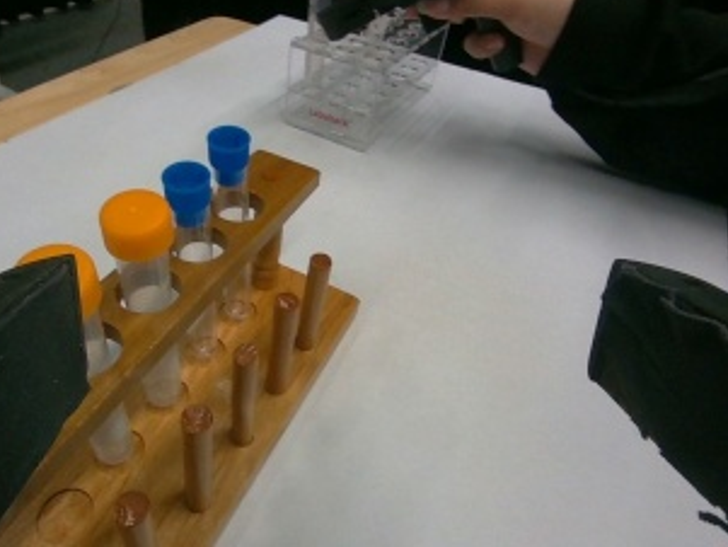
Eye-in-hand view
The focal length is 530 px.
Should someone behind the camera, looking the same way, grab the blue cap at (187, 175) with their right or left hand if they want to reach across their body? right
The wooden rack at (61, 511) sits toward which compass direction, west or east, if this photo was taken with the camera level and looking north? west
